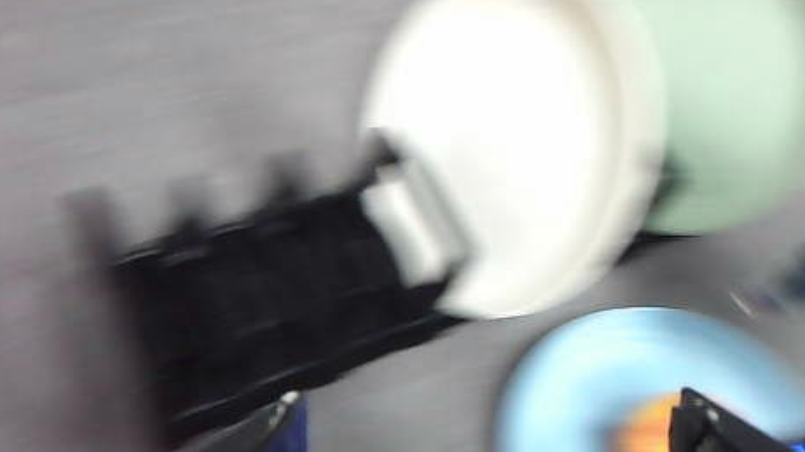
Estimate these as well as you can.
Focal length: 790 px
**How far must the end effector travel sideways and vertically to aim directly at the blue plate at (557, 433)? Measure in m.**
0.039 meters to the right and 0.188 meters down

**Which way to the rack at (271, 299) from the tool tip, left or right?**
Left

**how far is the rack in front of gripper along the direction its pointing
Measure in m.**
0.304 meters

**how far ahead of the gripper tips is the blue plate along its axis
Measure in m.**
0.284 meters

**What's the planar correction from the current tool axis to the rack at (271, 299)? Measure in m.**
0.127 meters to the left and 0.111 meters down

